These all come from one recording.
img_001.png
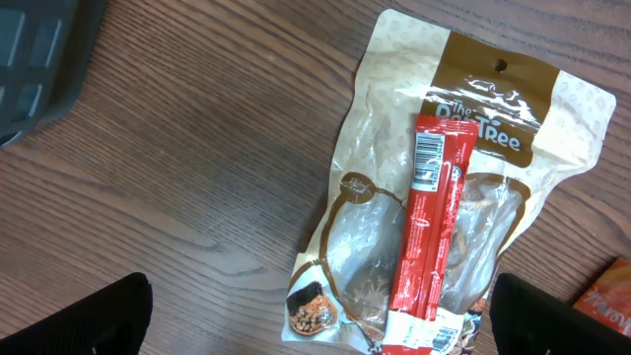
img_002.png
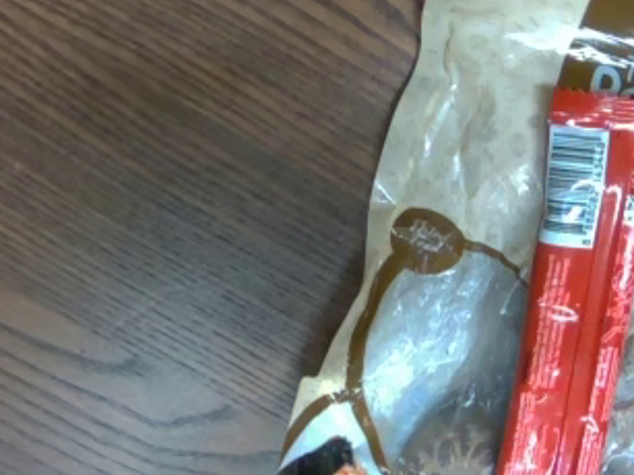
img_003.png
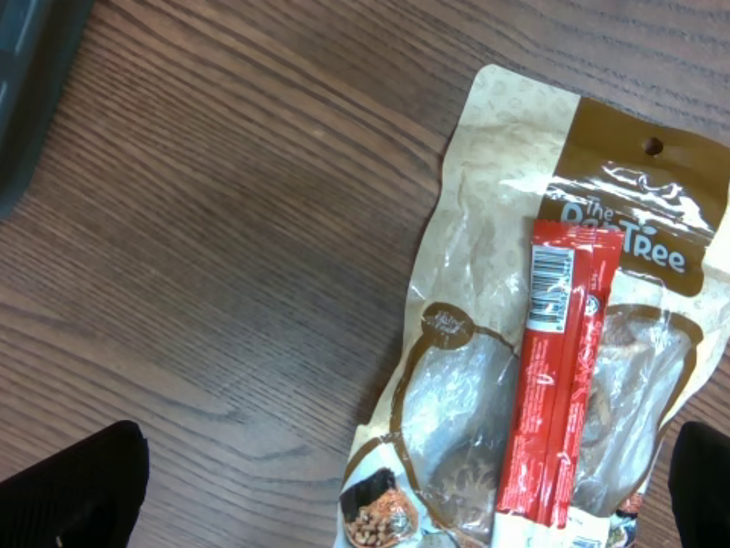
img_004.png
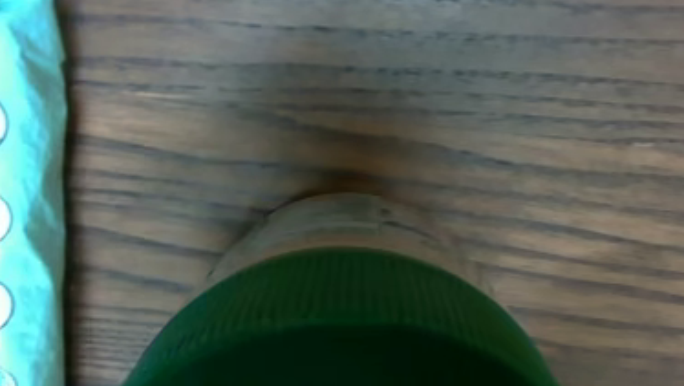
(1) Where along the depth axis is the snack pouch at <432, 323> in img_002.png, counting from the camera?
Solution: Roughly 21.7 cm
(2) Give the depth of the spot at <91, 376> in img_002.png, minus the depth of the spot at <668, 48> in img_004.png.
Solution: 11.5 cm
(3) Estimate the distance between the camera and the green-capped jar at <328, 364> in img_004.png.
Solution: Roughly 6.1 cm
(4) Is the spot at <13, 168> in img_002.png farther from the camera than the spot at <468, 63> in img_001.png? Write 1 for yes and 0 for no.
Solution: 1
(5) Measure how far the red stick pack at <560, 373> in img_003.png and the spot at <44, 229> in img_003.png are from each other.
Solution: Roughly 24.0 cm
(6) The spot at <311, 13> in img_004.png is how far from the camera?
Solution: Roughly 13.7 cm
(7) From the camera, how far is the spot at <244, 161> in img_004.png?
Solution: Roughly 14.2 cm
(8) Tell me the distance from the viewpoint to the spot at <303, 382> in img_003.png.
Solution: Roughly 24.4 cm
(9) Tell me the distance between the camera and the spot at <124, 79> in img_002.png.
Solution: Roughly 21.6 cm
